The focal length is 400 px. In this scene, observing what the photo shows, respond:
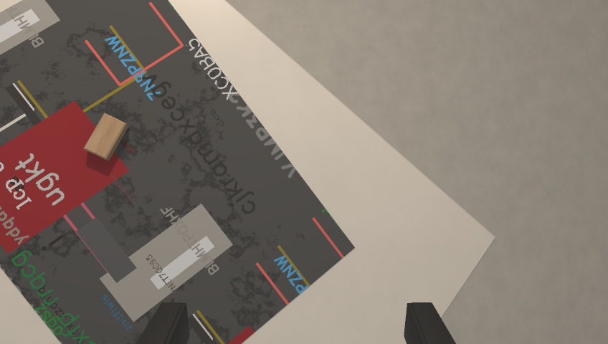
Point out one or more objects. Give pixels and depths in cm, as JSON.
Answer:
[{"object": "block", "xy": [106, 137], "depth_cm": 36.1}]

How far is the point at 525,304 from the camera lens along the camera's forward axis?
1.295 metres

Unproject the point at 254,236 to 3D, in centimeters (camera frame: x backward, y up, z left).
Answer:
(-39.0, -6.2, 4.7)

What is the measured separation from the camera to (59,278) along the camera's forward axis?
1.163 ft

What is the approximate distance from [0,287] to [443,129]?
1212 mm

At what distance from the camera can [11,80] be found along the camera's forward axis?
363mm

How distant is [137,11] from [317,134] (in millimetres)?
210

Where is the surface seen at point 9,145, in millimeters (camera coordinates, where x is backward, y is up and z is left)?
(-357, 24, 260)

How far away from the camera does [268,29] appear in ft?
4.017

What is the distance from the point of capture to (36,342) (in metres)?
0.347

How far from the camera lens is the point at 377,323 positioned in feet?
1.327

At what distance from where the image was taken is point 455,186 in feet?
4.232

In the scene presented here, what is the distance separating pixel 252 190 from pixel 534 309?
1276 mm

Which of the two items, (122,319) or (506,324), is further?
(506,324)

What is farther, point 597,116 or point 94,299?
point 597,116

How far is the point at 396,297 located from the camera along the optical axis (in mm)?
411

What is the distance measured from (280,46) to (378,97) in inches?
13.41

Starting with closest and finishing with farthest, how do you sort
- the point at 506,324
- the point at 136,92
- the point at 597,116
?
1. the point at 136,92
2. the point at 506,324
3. the point at 597,116
